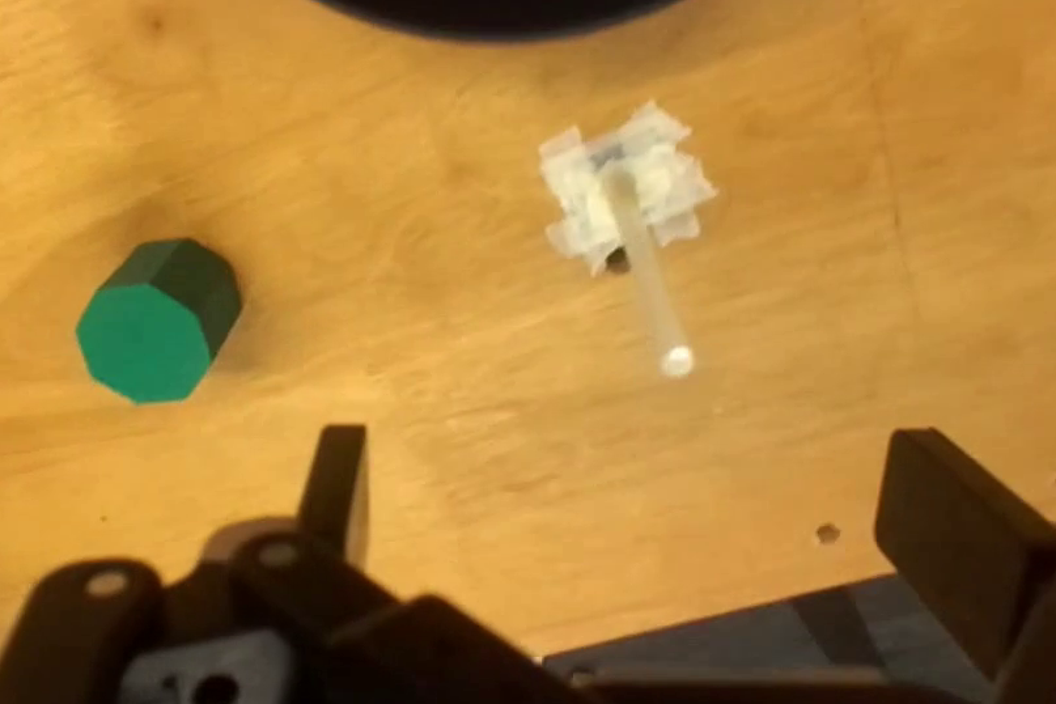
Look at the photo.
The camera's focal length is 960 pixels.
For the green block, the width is 35mm.
